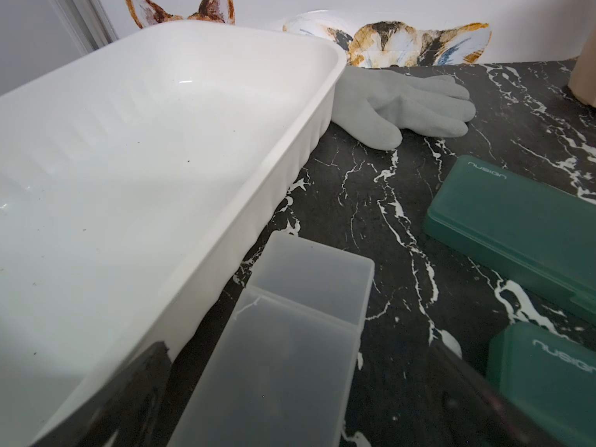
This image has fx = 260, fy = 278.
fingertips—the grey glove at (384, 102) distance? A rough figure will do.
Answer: The distance from the fingertips to the grey glove at (384, 102) is 10 in.
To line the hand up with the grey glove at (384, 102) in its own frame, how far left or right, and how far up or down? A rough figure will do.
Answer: Aligning the claw with the grey glove at (384, 102) in the end effector's frame takes 3 in to the right and 2 in up.
